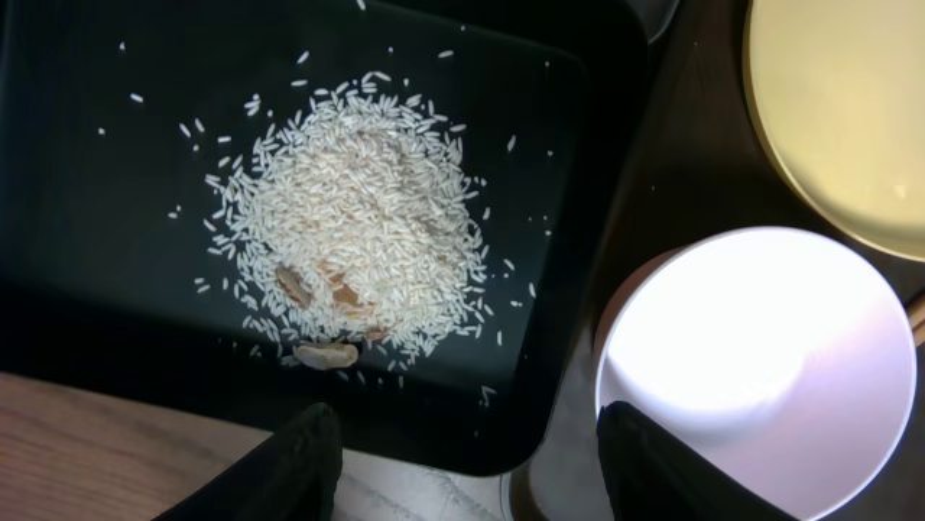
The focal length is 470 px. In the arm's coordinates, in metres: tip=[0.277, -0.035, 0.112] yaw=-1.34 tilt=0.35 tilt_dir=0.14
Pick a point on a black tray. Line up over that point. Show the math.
Black tray: pixel (113, 327)
Where the gripper would land: (454, 307)
Error right in the picture ≈ -0.157 m
Error up in the picture ≈ -0.011 m
Picture right, in the arm's axes = (cos(yaw), sin(yaw)) = (cos(-1.34), sin(-1.34)) = (0.229, -0.973)
Picture up, in the arm's axes = (-sin(yaw), cos(yaw)) = (0.973, 0.229)
Move = error right × picture right + error up × picture up = -0.157 × (0.229, -0.973) + (-0.011) × (0.973, 0.229) = (-0.047, 0.150) m
Goal = tip + move = (0.277, -0.035) + (-0.047, 0.150) = (0.230, 0.115) m
Distance to move = √((-0.047)² + 0.150²) = 0.157 m
Lined up before the move (within 0.02 m)? 0.157 ≥ 0.02, so no
